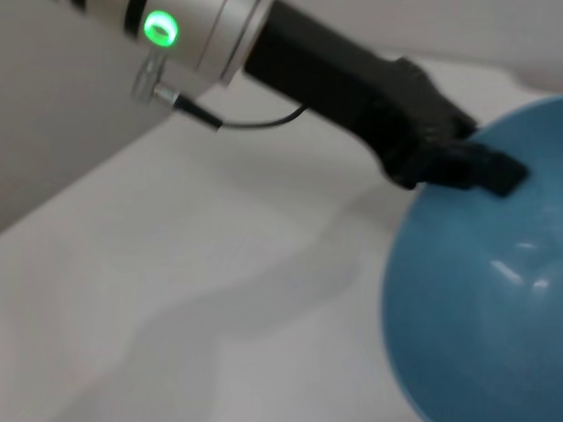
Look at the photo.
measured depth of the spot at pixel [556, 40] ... 440 mm
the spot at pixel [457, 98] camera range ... 509 mm
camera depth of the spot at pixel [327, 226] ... 453 mm
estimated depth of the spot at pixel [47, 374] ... 461 mm
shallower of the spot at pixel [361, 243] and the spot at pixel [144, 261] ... the spot at pixel [361, 243]
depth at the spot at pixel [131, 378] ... 415 mm
